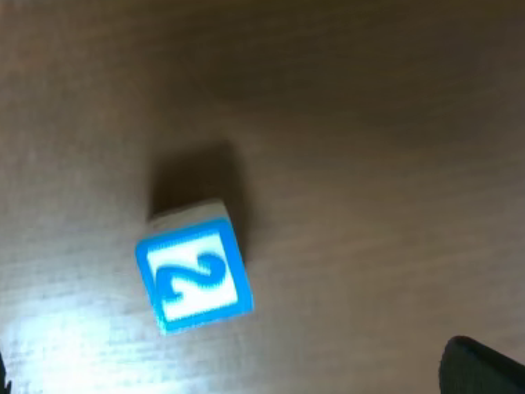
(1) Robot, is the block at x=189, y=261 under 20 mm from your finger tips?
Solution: No
